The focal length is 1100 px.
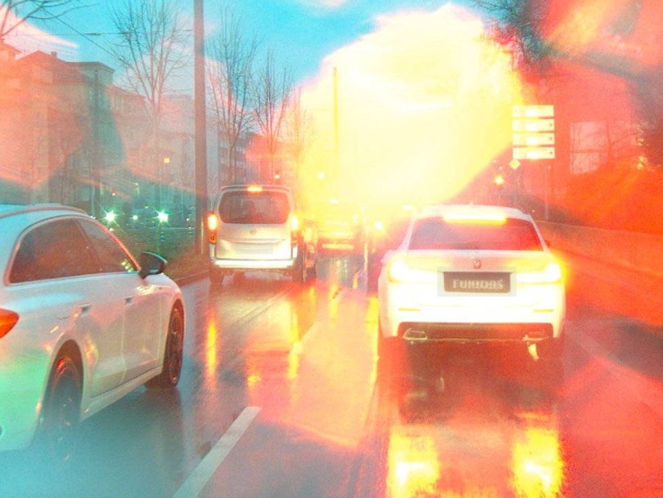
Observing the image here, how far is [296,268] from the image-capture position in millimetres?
20489

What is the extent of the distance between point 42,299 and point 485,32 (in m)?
41.4

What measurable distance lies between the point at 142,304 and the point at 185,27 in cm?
1826

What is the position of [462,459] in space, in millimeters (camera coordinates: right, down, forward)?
(1168, 1797, 9882)

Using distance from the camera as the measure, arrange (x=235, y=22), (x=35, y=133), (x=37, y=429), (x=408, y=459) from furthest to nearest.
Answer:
(x=35, y=133), (x=235, y=22), (x=408, y=459), (x=37, y=429)

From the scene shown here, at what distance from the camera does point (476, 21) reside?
45875 mm

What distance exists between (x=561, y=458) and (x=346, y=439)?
76.0 inches

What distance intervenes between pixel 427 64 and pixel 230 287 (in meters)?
27.8

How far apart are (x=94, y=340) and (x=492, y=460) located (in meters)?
4.33

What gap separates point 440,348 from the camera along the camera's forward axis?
997 cm

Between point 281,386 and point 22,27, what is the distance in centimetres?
793

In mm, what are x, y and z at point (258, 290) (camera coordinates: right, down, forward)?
(-1293, 714, 20289)

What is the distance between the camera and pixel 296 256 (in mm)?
20424

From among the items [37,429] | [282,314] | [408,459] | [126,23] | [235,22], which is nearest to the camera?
[37,429]

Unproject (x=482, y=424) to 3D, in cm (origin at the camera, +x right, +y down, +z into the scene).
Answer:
(135, 150, 989)

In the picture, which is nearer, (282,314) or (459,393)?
(459,393)

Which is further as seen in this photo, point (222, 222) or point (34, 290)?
point (222, 222)

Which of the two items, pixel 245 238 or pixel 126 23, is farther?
pixel 126 23

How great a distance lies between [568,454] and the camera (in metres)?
9.77

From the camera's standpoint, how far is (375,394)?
9.93 meters

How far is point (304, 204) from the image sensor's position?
67.3 feet

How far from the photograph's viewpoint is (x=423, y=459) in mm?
9937

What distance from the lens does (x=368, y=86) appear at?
46579mm
